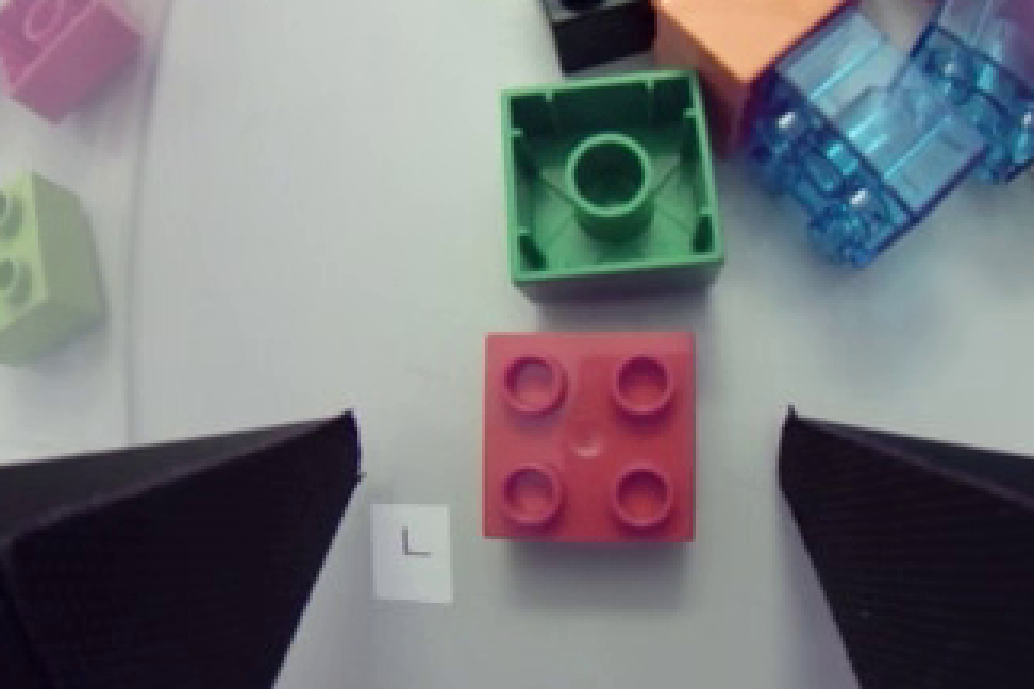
Operator: I'm about to grab the red brick at pixel column 588, row 435. How wide is it? Use centimeters. No need to be exact. Digits only.
Robot: 3
Operator: For the log: distance between the red brick at pixel column 588, row 435 and the green brick at pixel column 604, row 180? Use centimeters. No need to be exact. Digits only.
Robot: 4
